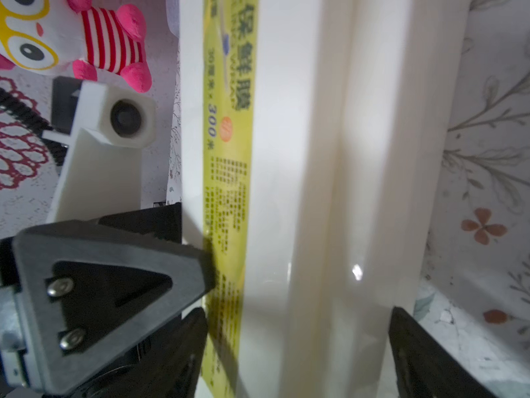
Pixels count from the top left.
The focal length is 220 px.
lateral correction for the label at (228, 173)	left
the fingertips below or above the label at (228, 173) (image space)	below
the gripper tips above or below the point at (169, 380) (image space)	above
